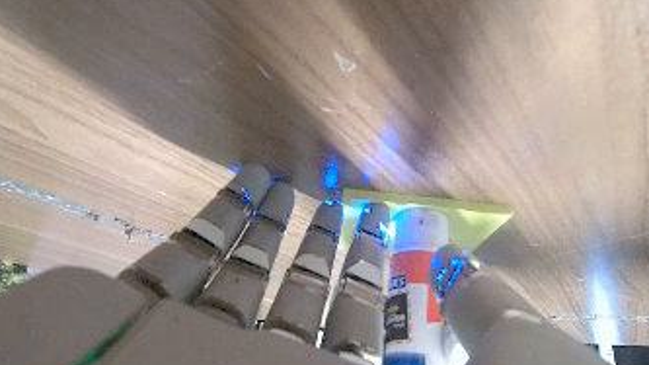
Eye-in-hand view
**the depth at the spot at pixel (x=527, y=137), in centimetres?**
9.8

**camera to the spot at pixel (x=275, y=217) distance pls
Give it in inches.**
4.4

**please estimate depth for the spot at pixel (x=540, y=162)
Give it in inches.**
4.2

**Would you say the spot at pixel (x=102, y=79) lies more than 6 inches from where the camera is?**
No.

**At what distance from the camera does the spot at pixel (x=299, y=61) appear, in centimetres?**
8.0

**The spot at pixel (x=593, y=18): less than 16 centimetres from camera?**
Yes.

